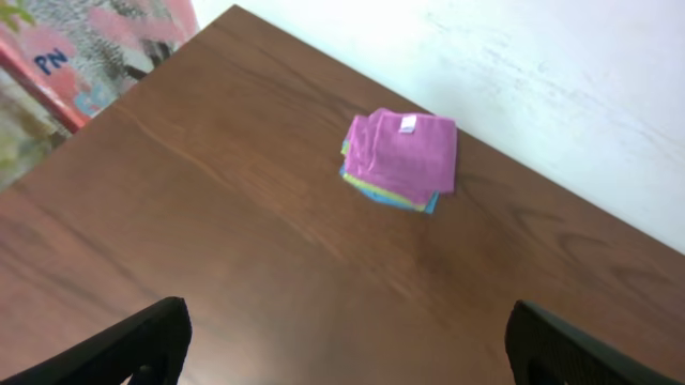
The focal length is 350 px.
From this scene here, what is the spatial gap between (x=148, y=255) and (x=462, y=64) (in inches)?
24.39

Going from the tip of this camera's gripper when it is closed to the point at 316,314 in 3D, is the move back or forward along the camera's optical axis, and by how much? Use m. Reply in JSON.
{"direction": "forward", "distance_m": 0.421}

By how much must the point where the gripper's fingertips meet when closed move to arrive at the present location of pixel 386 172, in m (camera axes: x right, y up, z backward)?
(0.063, 0.063, -0.417)

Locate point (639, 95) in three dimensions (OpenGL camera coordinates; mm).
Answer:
(433, 143, -506)

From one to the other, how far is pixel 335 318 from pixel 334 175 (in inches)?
9.38

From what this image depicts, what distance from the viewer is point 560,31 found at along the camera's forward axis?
19.88 inches

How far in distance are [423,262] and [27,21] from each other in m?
0.876

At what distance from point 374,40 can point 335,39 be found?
98 millimetres

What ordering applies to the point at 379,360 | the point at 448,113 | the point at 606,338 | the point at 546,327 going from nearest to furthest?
the point at 546,327, the point at 379,360, the point at 606,338, the point at 448,113

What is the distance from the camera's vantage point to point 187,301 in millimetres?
505

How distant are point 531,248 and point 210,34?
75.3 cm

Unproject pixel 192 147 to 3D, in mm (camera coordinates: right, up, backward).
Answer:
(-269, 81, -611)

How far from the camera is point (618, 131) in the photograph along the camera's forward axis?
559mm

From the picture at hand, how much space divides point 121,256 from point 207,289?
0.141m

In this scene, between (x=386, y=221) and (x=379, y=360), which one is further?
(x=386, y=221)

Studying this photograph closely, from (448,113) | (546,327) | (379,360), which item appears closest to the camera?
(546,327)

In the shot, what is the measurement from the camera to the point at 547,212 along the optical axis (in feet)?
2.075

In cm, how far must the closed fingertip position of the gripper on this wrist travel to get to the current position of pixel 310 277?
45.6

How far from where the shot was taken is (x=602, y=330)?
55.1 centimetres

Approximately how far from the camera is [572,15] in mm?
483

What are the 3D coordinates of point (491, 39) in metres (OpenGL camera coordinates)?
(0.242, 0.254, -0.568)

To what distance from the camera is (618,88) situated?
1.690 ft

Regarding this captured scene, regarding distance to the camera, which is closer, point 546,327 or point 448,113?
point 546,327

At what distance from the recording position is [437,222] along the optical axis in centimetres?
59.9

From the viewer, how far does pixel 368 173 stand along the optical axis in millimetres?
526

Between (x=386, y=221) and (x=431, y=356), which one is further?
(x=386, y=221)

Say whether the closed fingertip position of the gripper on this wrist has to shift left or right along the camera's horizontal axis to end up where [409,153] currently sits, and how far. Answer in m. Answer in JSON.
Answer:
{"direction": "right", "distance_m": 0.096}
